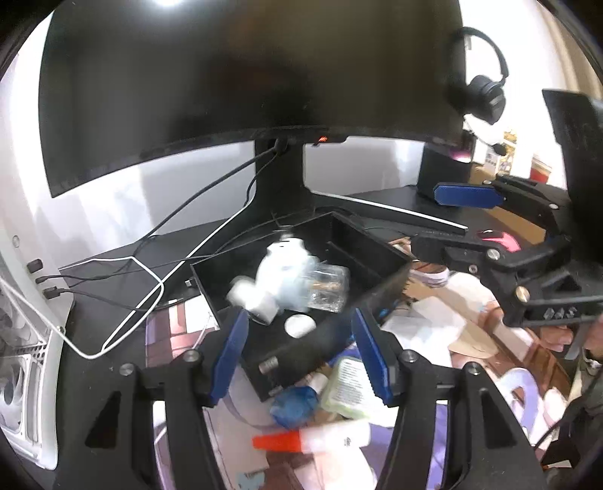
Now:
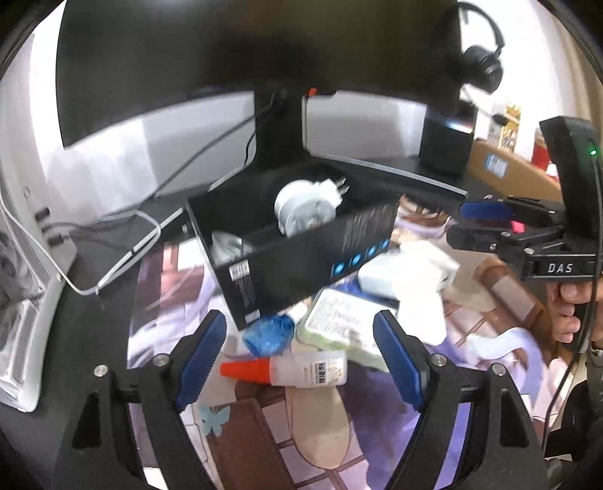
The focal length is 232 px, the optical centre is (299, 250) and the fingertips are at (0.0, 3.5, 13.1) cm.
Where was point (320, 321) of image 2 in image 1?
[342, 392]
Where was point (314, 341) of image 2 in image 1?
[338, 409]
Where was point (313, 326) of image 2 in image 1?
[336, 396]
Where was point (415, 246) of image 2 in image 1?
[423, 303]
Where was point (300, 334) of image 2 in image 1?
[324, 404]
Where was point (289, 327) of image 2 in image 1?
[313, 397]
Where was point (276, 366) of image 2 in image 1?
[304, 436]
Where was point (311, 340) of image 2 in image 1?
[335, 409]
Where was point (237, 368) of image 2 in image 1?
[268, 440]
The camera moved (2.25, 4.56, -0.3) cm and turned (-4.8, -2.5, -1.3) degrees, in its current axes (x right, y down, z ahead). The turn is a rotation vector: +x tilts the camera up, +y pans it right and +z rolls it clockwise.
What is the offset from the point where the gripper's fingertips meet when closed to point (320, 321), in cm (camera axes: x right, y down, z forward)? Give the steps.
Same point in image 1: (342, 392)
Lens distortion: too large to triangulate
Estimated depth ≈ 16.4 cm
Right of the camera ≈ 1.5 cm
Down from the camera ≈ 5.2 cm
Offset = (right, down, depth) - fingertips = (1.5, 5.2, 16.4) - (0.0, 3.5, 13.1) = (1.5, 1.7, 3.3) cm
Between the fingers? no
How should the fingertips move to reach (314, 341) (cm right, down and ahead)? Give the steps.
Same point in image 1: (338, 409)
Lens distortion: too large to triangulate
Estimated depth ≈ 15.5 cm
Right of the camera ≈ 1.1 cm
Down from the camera ≈ 6.4 cm
Offset = (right, down, depth) - fingertips = (1.1, 6.4, 15.5) - (0.0, 3.5, 13.1) = (1.1, 2.9, 2.4) cm
Between the fingers? no
